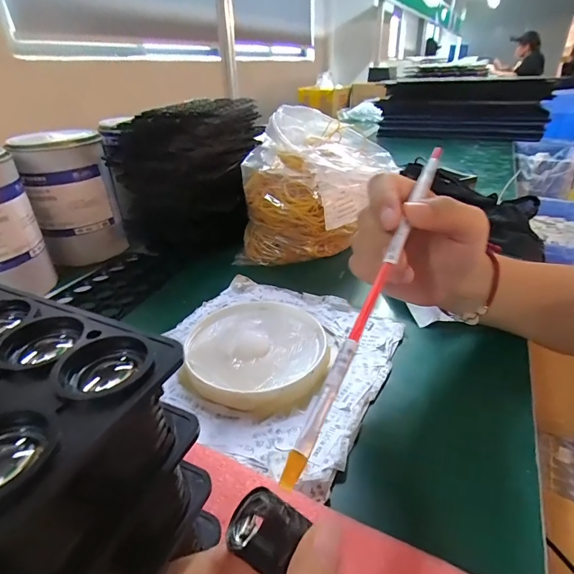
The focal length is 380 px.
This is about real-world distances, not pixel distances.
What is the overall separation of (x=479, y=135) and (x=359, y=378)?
3.695 ft

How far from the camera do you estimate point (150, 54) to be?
6.624 feet

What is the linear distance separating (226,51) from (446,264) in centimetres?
139.8

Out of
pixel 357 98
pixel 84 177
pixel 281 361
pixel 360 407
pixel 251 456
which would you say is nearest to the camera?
pixel 251 456

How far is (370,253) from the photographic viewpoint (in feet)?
0.73

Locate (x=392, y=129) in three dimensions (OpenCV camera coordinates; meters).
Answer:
(0.350, -0.521, 1.240)

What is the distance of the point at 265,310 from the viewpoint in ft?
1.20

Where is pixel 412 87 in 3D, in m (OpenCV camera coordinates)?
(0.404, -0.642, 1.204)

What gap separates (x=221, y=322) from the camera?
349mm

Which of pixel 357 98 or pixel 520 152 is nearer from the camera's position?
pixel 357 98

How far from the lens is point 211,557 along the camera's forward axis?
0.14 metres

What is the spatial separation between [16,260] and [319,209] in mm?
335

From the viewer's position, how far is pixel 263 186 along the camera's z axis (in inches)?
17.66

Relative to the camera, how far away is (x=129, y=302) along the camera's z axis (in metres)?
0.41

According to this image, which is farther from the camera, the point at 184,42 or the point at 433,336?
the point at 184,42

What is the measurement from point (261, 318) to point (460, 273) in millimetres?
179

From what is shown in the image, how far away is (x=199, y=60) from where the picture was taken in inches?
80.90

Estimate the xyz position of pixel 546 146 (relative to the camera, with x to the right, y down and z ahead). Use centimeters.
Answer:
(159.2, -86.2, 230.1)

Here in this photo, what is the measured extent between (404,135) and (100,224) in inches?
41.85

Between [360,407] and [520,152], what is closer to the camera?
[360,407]

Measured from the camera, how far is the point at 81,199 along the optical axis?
0.46 metres

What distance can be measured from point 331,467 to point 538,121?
1264 millimetres

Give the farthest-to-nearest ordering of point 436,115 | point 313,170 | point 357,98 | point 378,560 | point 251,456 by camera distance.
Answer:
point 357,98
point 436,115
point 313,170
point 251,456
point 378,560
